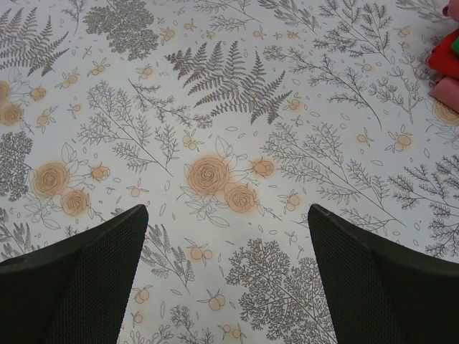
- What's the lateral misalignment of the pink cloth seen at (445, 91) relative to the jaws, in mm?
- right 219 mm
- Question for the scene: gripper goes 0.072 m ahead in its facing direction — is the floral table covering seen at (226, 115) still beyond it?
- yes
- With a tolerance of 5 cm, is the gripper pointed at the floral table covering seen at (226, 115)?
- no
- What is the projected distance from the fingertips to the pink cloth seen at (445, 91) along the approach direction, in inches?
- 6.5 in
